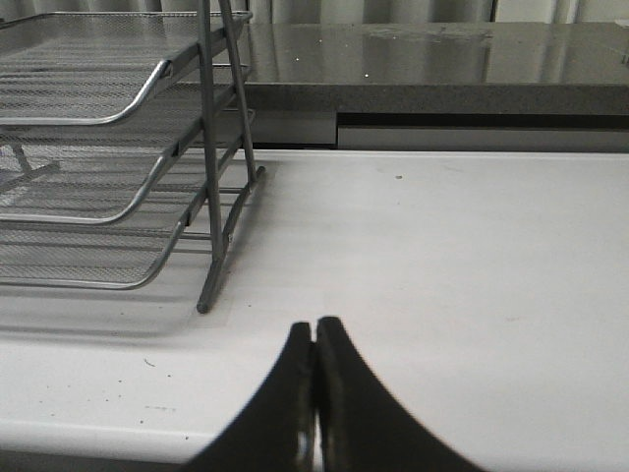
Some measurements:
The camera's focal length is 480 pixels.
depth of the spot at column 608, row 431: 29 centimetres
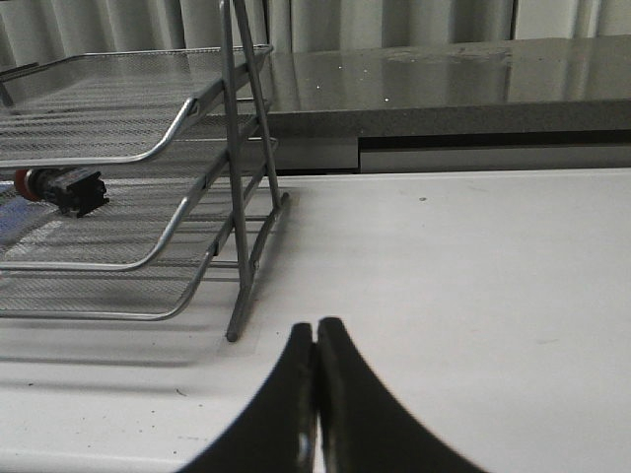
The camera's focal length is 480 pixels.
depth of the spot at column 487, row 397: 33 centimetres
